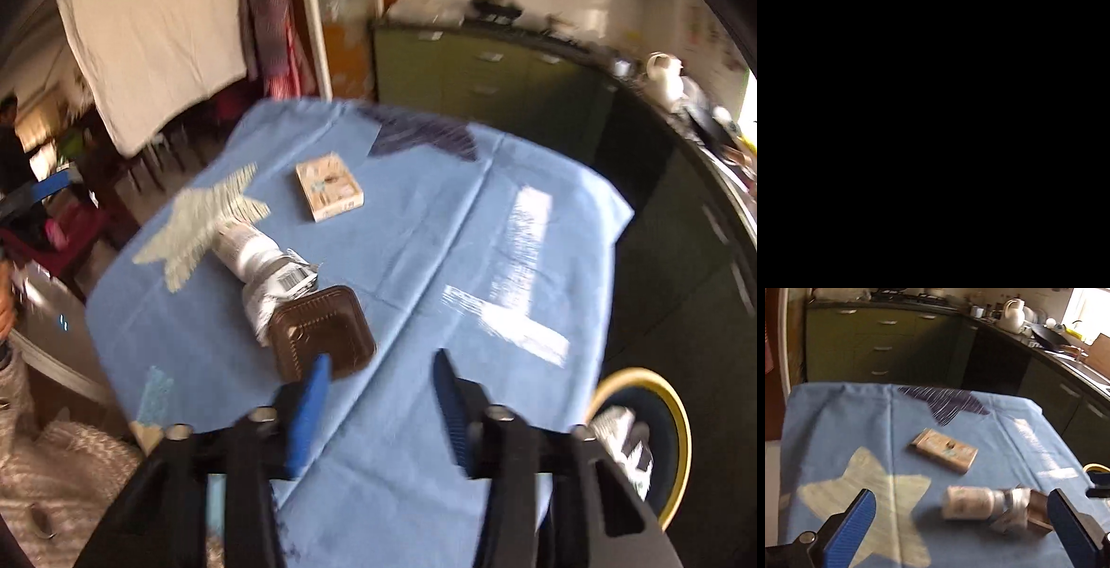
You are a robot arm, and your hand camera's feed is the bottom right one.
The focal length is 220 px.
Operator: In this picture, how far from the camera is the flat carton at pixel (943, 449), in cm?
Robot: 40.3
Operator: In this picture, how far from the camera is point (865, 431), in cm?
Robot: 41.8
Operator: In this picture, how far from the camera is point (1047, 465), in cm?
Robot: 44.0
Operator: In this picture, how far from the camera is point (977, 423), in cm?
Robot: 51.4
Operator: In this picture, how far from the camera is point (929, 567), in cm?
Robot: 24.0
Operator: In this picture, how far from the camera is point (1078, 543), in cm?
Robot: 7.0
